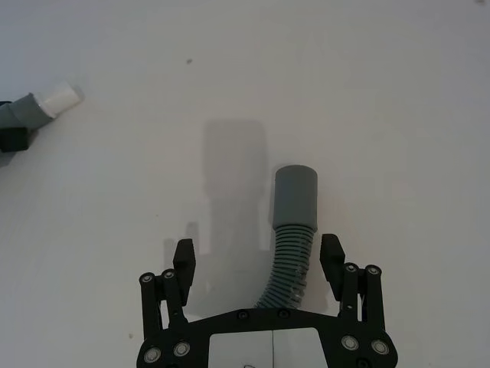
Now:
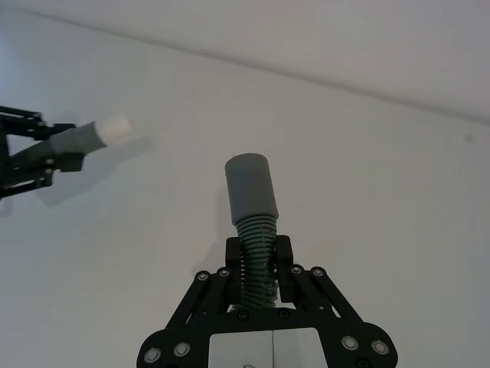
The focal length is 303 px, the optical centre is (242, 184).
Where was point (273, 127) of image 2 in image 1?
[252, 41]
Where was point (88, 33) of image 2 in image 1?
out of view
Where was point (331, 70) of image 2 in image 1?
out of view
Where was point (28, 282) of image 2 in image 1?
out of view
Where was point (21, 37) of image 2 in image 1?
out of view
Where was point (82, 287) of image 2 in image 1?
[40, 239]
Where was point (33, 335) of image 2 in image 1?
out of view
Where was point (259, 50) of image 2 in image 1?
out of view
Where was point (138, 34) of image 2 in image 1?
out of view
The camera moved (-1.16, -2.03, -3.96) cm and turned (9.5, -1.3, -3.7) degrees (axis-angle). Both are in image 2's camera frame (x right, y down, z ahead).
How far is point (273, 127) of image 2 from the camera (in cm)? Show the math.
Same point in image 1: (252, 41)
Lens distortion: small
With the camera's turn undone = (252, 41) rotated by (-9.5, 1.3, 3.7) degrees = (265, 99)
Parallax in y = 99 - 127 = -28 px
Pixels from centre = 99 - 184 = -85 px
Depth = (focal length * move down - pixels from centre * move ahead) / parallax = (303 * (-2.03) - (-85) * (-3.96)) / (-28) = (-615.09 - 336.6) / (-28) = -951.69 / (-28) = 34.0 cm
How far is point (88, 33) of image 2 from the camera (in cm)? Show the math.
Same point in image 1: out of view, so can't triangulate
Estimated depth: about 43.1 cm
